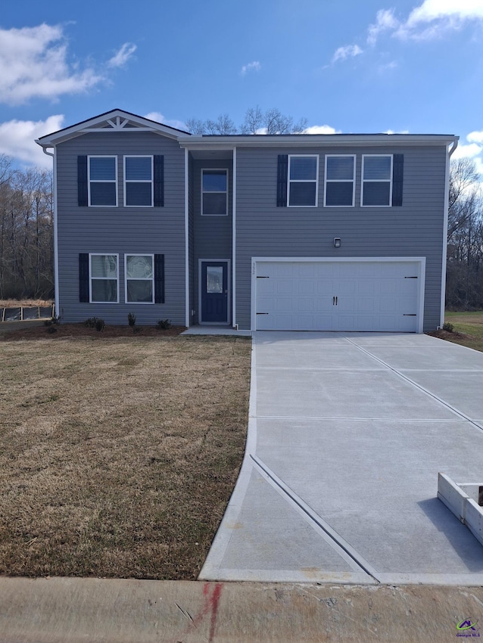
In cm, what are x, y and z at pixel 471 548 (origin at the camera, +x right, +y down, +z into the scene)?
(136, 134, 268)

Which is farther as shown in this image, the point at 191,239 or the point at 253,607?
the point at 191,239

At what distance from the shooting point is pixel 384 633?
210 centimetres

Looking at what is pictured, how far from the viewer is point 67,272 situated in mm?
13381

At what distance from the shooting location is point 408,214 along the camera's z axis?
501 inches

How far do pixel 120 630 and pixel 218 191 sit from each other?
1323 cm

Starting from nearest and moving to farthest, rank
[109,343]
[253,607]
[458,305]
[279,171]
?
1. [253,607]
2. [109,343]
3. [279,171]
4. [458,305]

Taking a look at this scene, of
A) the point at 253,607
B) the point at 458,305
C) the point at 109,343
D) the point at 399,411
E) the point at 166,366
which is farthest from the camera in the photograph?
the point at 458,305

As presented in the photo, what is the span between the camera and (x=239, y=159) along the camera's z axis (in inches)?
502

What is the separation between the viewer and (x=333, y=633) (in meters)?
2.11

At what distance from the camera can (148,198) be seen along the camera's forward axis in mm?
13083

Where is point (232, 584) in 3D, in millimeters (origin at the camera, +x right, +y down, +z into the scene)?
(-50, 1375, 2376)

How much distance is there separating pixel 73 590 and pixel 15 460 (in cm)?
180

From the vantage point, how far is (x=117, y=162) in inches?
513

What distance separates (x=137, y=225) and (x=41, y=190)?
24.1 metres

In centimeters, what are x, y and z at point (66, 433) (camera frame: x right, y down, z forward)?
(-172, 110, 447)

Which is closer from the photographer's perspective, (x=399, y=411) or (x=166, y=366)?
(x=399, y=411)

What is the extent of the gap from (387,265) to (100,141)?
29.4ft

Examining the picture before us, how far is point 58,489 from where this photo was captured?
3265 mm

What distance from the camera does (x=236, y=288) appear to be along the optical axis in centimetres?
1303

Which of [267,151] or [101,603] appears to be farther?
[267,151]

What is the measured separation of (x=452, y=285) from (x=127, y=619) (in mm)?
33855

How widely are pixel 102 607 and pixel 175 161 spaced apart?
40.4 ft
